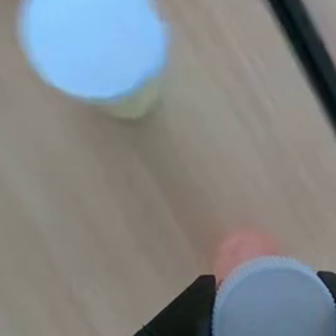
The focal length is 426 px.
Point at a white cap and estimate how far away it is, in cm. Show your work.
Pixel: (90, 38)
Endpoints: (21, 43), (168, 43)
Size in the image = 168 − 21 = 147 px
True size ≈ 2.8 cm
Distance from the camera = focal length × true size ÷ size in the image = 426 × 2.8 ÷ 147 = 8.1 cm
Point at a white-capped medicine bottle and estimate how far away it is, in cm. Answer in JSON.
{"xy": [273, 319], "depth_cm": 8.6}
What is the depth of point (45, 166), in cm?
14.4
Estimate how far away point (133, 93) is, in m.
0.09
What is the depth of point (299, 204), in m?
0.15
